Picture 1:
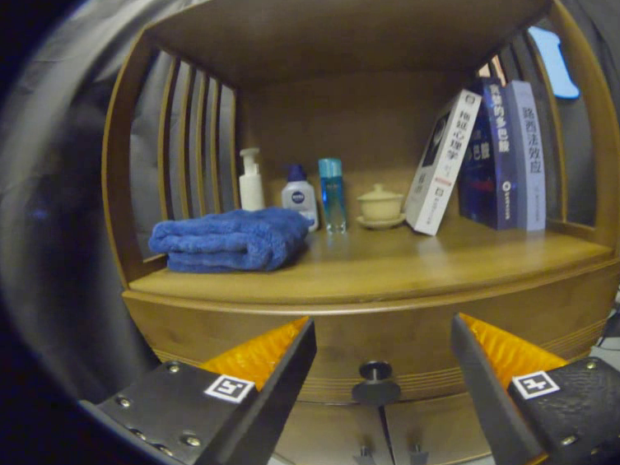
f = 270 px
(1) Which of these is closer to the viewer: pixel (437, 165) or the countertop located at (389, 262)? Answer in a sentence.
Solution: The countertop located at (389, 262) is the nearer one.
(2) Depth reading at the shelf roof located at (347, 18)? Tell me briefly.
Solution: Around 26.4cm.
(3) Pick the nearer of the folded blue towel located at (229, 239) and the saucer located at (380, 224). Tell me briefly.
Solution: The folded blue towel, by the look of it.
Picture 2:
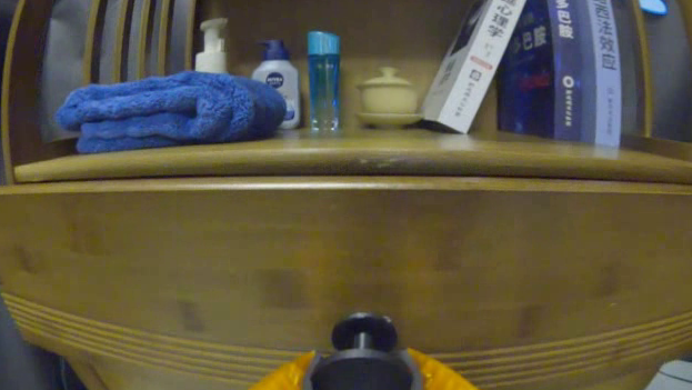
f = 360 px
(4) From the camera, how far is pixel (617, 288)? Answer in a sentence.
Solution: That's 15.8cm.
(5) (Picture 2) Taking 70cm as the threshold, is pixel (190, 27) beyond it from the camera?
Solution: No.
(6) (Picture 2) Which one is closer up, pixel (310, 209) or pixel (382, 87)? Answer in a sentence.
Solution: Pixel (310, 209) is closer.
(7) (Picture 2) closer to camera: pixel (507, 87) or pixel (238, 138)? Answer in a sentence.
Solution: I'd say pixel (238, 138).
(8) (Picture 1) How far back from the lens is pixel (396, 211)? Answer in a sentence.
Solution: I'd estimate 42.2cm.
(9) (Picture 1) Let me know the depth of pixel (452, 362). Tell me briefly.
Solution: Somewhere near 18.0cm.
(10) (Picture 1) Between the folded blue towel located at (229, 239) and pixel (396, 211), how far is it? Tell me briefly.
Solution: About 27.5cm, straight-line.
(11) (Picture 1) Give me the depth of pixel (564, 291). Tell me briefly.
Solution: About 15.0cm.
